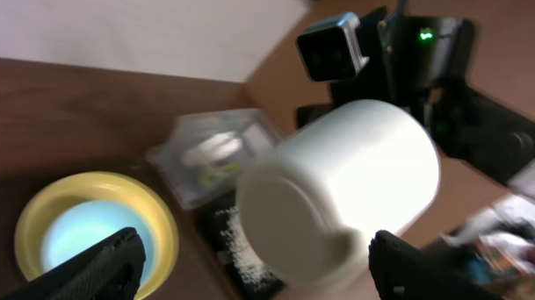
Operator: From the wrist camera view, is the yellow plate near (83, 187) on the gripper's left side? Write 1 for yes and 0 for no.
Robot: 1
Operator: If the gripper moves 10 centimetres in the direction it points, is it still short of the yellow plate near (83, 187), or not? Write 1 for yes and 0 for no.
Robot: 1
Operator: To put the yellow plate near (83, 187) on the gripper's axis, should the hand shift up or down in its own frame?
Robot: down
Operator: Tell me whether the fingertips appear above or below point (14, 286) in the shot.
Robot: above
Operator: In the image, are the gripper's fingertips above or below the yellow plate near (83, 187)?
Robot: below
